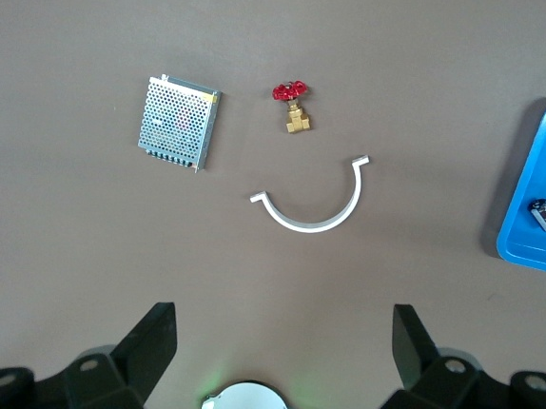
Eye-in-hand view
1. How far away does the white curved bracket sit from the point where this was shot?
59.4 cm
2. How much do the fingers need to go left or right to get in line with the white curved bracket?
right: 5.1 cm
